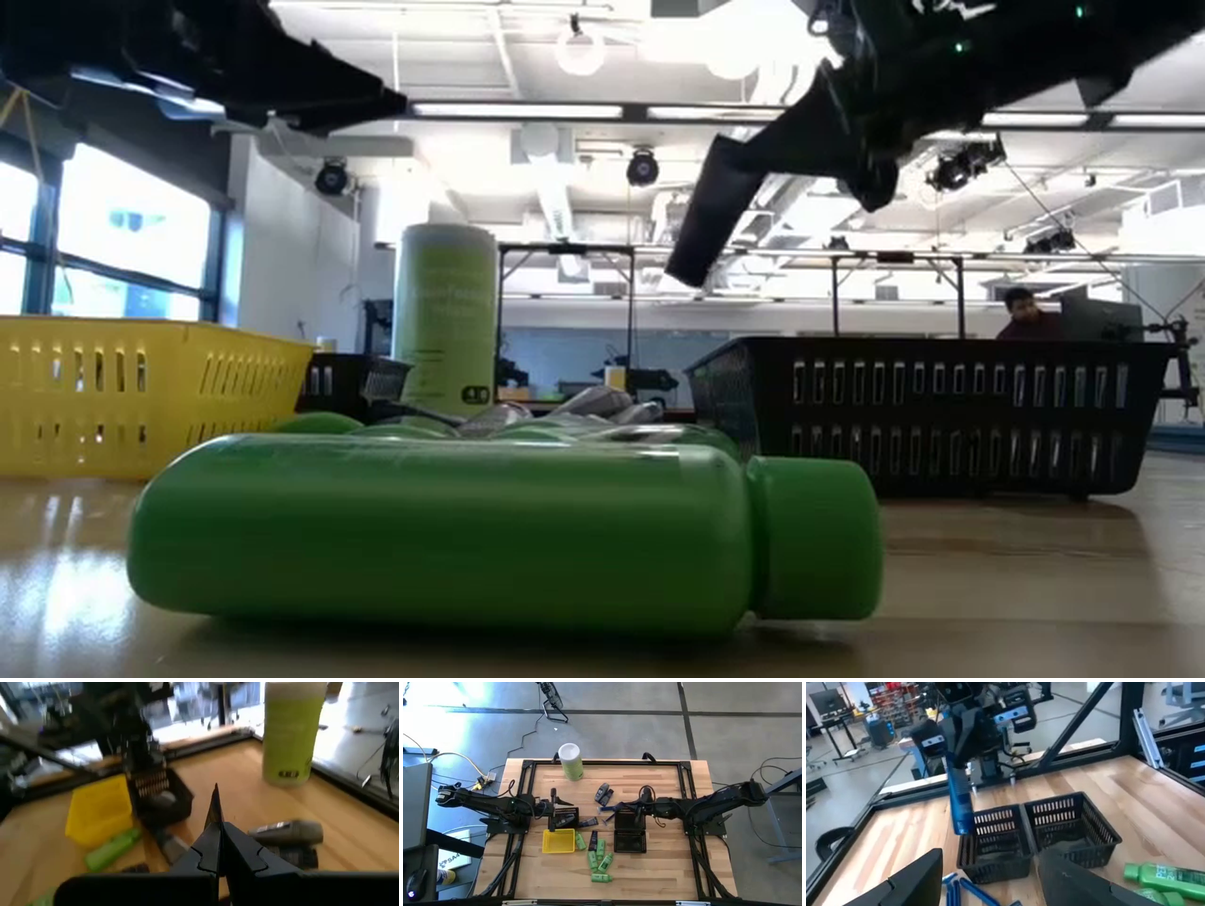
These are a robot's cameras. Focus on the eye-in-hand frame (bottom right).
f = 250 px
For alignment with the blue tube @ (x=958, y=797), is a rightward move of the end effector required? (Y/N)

N

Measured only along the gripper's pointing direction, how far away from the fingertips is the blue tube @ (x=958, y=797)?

19.5 cm

